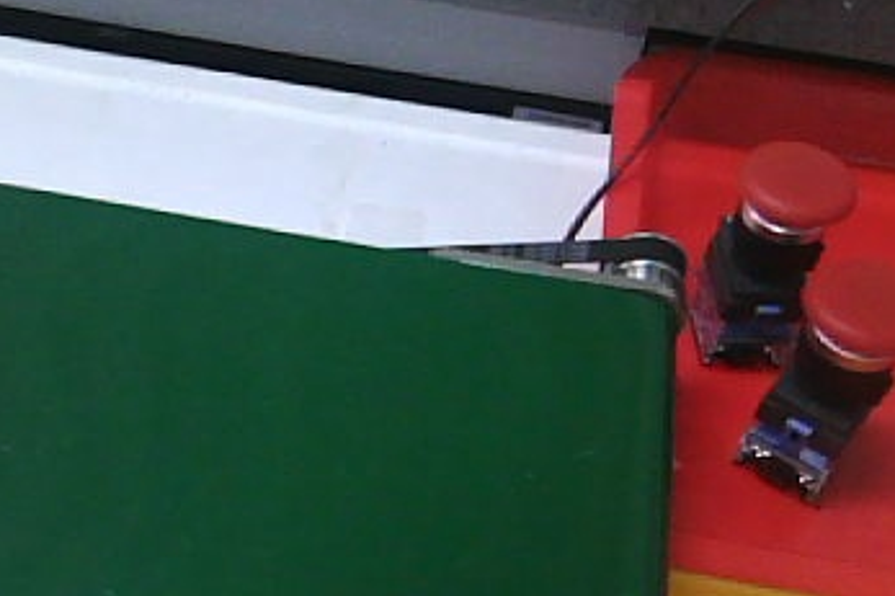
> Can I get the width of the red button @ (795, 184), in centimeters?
4 cm
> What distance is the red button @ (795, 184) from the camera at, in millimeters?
409 mm
